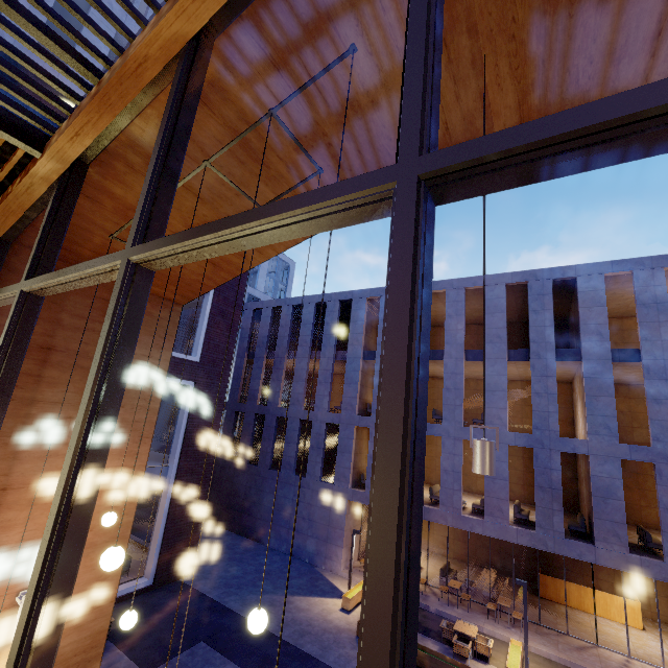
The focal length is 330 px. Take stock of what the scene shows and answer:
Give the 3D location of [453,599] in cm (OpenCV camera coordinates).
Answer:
(577, 1282, 1612)

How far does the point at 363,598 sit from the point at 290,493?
21.7 meters

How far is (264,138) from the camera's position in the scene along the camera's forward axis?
392cm

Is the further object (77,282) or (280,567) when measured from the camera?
(280,567)

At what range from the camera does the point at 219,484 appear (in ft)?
77.6

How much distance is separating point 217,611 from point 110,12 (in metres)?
17.8

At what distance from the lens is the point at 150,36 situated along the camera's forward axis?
8.78ft

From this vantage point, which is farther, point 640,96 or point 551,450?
point 551,450

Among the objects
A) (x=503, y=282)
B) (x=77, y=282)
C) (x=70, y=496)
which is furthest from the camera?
(x=503, y=282)

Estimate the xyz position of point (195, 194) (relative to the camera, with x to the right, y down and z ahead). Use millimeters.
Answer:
(-1868, -1882, 4512)

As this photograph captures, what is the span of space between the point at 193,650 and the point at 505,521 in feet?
42.6

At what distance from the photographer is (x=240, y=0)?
273cm

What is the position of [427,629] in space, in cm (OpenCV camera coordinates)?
(387, 1224, 1382)

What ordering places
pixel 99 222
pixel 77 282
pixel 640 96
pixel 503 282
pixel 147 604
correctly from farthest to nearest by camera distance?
pixel 503 282, pixel 147 604, pixel 99 222, pixel 77 282, pixel 640 96

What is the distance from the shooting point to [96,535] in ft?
18.3

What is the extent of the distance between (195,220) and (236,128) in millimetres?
1637

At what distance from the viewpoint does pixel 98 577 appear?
5.58 metres

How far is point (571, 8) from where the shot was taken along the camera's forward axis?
2.81m

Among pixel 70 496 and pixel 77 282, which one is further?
pixel 77 282

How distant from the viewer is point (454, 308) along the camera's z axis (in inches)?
723

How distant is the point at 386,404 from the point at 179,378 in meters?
16.7

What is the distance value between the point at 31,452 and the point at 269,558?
1763 centimetres

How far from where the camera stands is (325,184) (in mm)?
4664
